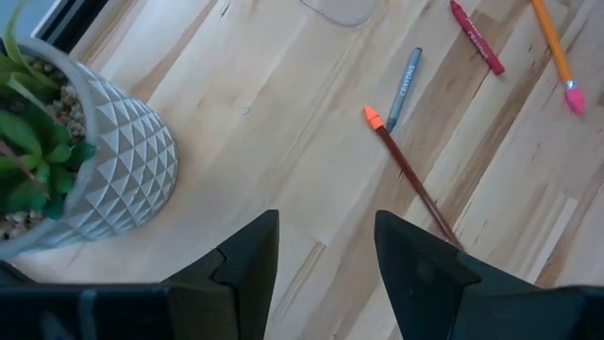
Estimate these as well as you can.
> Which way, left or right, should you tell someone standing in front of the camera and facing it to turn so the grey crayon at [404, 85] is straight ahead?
left
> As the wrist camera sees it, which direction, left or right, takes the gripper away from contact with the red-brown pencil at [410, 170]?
left
